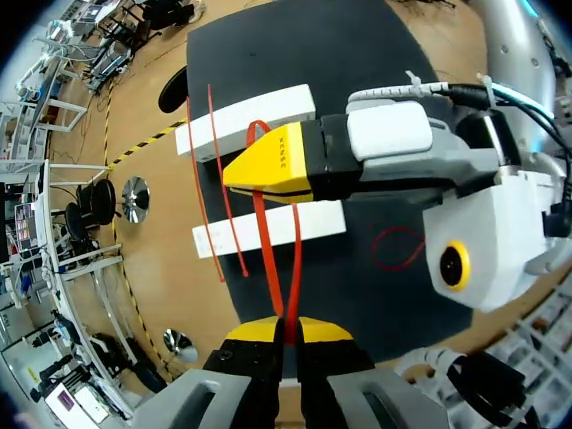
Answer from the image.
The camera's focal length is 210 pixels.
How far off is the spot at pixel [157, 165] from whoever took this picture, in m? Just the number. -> 1.353
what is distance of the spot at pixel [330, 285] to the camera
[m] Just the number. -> 0.466
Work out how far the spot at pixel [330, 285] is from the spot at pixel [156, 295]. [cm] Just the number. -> 161.4
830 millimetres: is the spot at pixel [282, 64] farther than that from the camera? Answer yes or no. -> no
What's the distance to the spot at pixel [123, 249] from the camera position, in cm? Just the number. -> 146.3
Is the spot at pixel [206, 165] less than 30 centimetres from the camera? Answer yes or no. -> no
